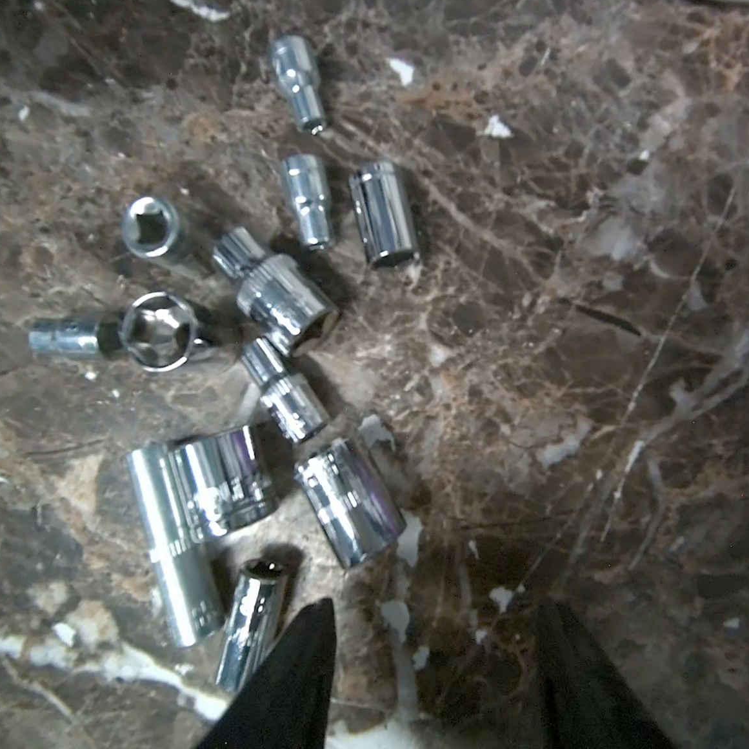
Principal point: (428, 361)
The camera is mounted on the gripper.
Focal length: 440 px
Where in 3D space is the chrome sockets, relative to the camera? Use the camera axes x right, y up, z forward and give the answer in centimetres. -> -3.2, 1.4, 9.7
